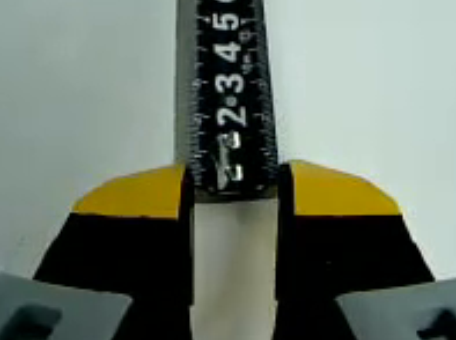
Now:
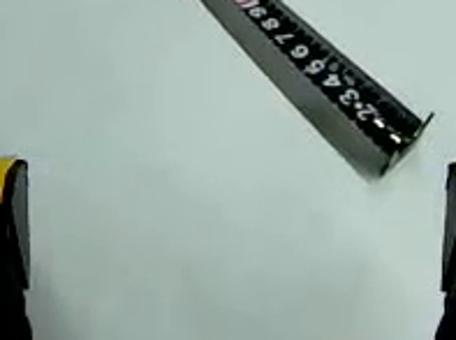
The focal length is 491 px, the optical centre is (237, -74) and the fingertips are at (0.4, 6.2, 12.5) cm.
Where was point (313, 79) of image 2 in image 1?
[207, 35]
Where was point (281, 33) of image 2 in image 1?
out of view
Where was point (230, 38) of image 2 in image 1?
out of view
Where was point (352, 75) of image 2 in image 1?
[255, 58]
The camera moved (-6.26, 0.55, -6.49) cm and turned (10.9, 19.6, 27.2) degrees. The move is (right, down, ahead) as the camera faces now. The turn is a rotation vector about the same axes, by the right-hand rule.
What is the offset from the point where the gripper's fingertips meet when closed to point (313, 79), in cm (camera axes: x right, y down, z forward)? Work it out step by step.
Same point in image 1: (207, 35)
Lens distortion: small
With the camera's turn undone = (207, 35) rotated by (-10.9, -19.6, -27.2) degrees = (113, 191)
Disparity in x = 113 - 313 = -200 px
Pixels from centre = 113 - 237 = -124 px
Depth = (focal length × move right - pixels from centre × move ahead) / disparity = (491 × (-6.26) - (-124) × (-6.49)) / (-200) = (-3073.66 - 804.76) / (-200) = -3878.42 / (-200) = 19.4 cm
Right of the camera ≈ 3.2 cm
Down from the camera ≈ 6.3 cm
Offset = (right, down, depth) - fingertips = (3.2, 6.3, 19.4) - (0.4, 6.2, 12.5) = (2.8, 0.1, 6.9) cm
Between the fingers? no
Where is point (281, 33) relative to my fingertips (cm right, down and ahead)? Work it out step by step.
Same point in image 1: out of view, so can't triangulate
Depth by eye ≈ 21.1 cm
Right of the camera = (x - centre x) × depth / focal length = (281 - 237) × 21.1 / 491 = 1.9 cm
Down from the camera = (y - centre y) × depth / focal length = (33 - (-74)) × 21.1 / 491 = 4.6 cm
Offset = (right, down, depth) - fingertips = (1.9, 4.6, 21.1) - (0.4, 6.2, 12.5) = (1.5, -1.6, 8.6) cm
Between the fingers? no
